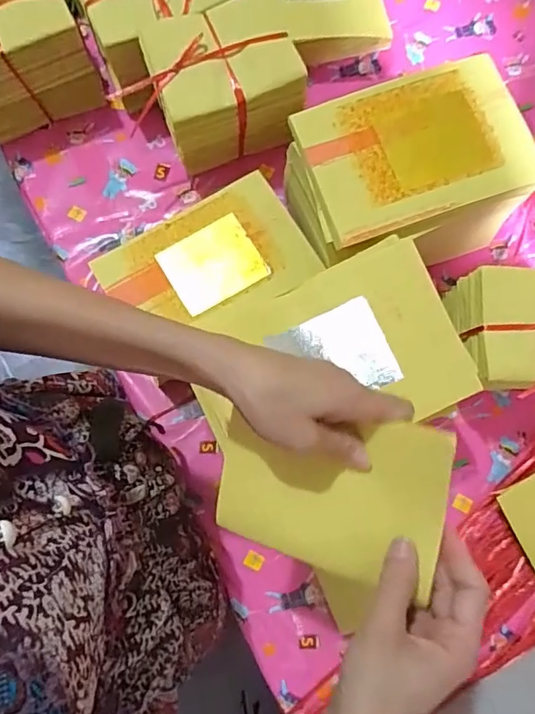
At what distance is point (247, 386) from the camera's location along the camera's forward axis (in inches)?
12.06

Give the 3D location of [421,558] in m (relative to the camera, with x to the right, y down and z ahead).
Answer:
(0.096, 0.126, 0.317)

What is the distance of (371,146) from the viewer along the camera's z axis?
0.54 m

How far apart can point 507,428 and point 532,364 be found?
0.479 ft

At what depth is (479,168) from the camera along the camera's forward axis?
1.755 feet

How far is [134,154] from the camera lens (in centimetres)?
70.6

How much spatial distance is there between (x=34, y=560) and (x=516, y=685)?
53.1 cm

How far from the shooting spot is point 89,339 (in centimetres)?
32.5

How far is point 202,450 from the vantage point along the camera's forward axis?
2.026ft

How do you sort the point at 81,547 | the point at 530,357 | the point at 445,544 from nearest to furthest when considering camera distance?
the point at 81,547 < the point at 445,544 < the point at 530,357

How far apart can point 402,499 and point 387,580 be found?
0.05 meters

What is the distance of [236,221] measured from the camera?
0.62m

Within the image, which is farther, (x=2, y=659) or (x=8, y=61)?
(x=8, y=61)

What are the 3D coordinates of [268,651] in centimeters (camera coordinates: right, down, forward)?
(0.1, 33.2, 56.7)

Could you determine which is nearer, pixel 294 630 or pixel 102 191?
pixel 294 630

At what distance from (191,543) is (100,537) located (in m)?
0.16

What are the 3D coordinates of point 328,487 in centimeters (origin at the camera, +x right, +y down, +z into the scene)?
(4.3, 9.2, 35.6)

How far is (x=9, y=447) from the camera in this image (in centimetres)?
28.0

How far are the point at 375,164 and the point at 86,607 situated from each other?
472 mm

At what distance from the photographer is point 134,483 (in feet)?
1.39

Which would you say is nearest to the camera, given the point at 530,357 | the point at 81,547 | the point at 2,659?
the point at 2,659

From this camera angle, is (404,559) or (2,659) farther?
(404,559)

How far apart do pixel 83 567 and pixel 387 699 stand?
0.604 ft
